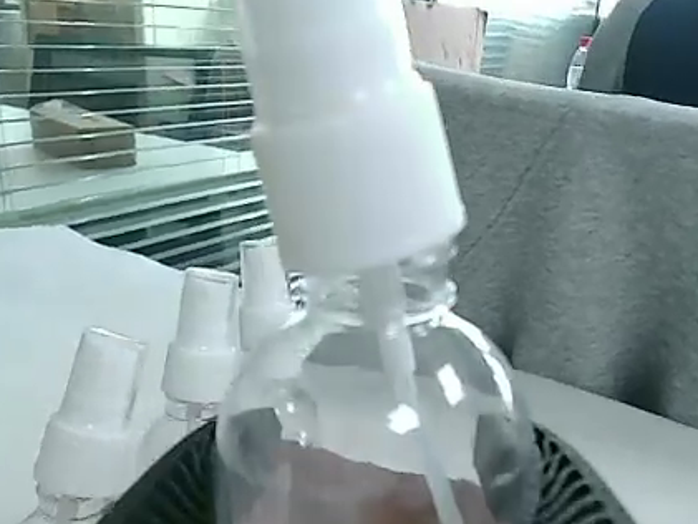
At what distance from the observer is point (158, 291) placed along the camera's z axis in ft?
1.972

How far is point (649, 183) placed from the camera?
42.2 centimetres

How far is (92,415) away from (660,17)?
2.275ft

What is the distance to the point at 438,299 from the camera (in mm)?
98

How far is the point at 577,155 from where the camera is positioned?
0.443m

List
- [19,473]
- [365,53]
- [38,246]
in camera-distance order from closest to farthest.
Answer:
[365,53] < [19,473] < [38,246]

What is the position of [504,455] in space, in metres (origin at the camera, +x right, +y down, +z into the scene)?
(0.021, 0.026, 0.098)

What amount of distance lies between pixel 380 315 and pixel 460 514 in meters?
0.028

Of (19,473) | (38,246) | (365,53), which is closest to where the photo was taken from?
(365,53)

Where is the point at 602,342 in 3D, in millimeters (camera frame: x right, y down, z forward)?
(165, 52, 475)

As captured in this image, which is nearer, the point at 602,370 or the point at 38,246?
the point at 602,370

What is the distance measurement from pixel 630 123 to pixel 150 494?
1.251 ft

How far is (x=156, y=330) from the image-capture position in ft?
1.750

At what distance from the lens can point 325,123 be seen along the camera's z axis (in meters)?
0.087

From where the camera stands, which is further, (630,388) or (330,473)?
(630,388)

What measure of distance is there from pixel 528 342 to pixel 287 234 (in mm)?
439

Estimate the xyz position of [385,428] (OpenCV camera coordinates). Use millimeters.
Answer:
(5, 21, 92)

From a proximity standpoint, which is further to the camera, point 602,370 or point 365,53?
point 602,370

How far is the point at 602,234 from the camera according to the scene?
451 millimetres

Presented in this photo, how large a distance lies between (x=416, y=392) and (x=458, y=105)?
1.372ft

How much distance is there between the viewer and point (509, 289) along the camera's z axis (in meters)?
0.507

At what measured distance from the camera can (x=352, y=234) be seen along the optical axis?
0.088 meters
